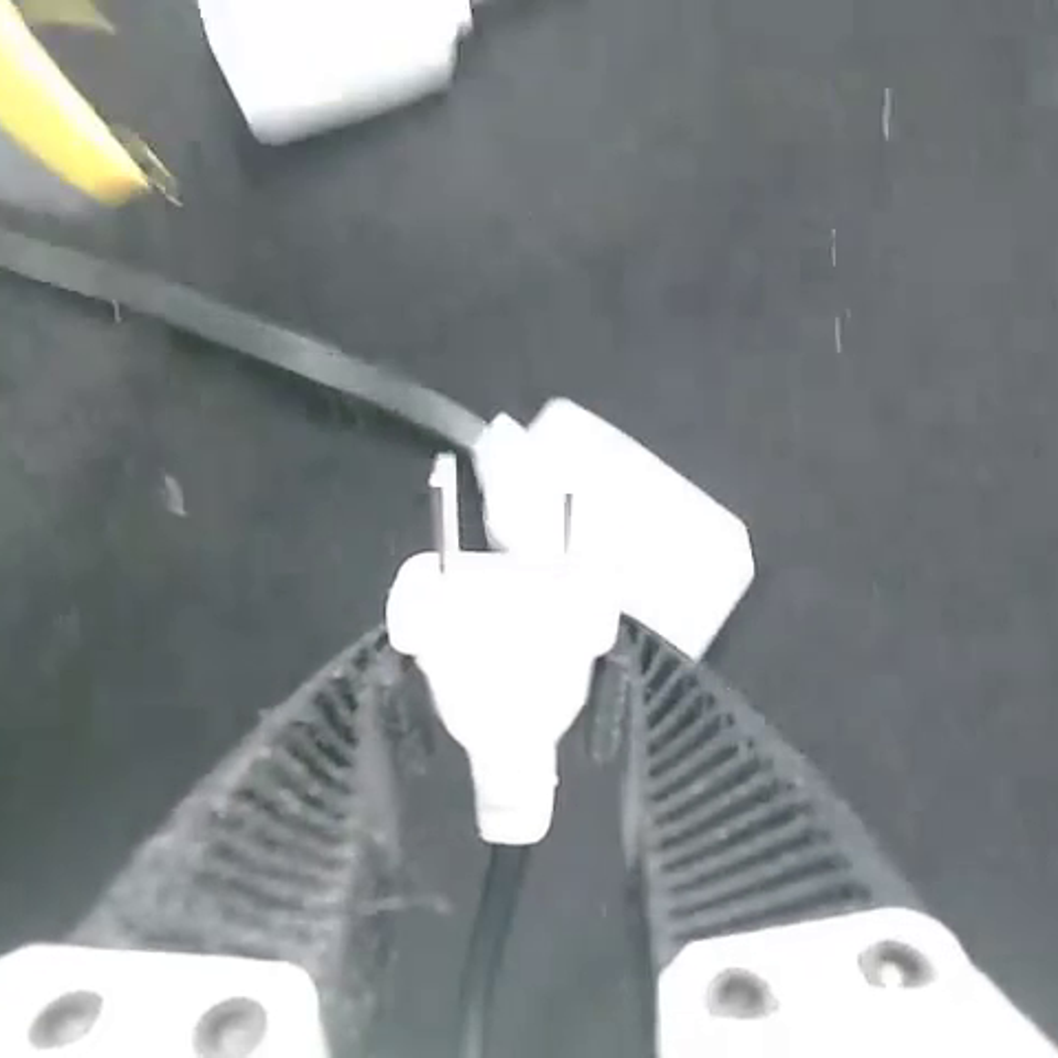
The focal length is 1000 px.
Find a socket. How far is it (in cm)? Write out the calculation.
Pixel: (644, 541)
Edges: (478, 440), (739, 596)
Span in the image = sqrt((739 - 478)^2 + (596 - 440)^2) = 304 px
Physical span ≈ 6.1 cm
Depth = focal length * physical span / span in the image = 1000 * 6.1 / 304 = 20.1 cm
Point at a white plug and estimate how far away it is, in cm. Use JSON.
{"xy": [505, 684], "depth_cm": 11.7}
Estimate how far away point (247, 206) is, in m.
0.219
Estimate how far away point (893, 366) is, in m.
0.240
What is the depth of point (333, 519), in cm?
20.7
